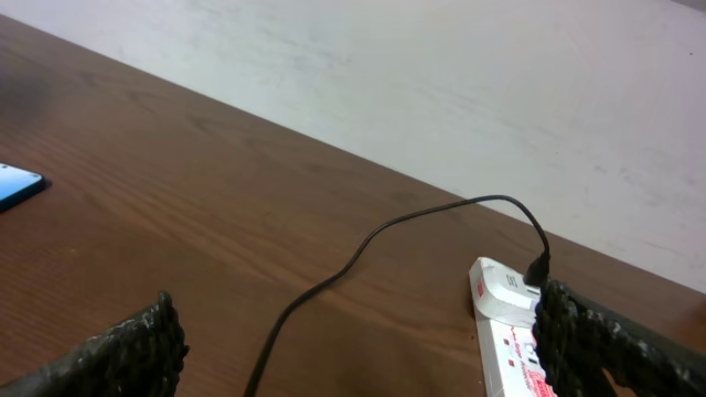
How far left/right must the TCP travel to sit in line with the phone in centimeters? Roughly is fine.

left by 29 cm

How far in front of the end effector tip, along its axis, is the phone in centimeters? Roughly is fine.

22 cm

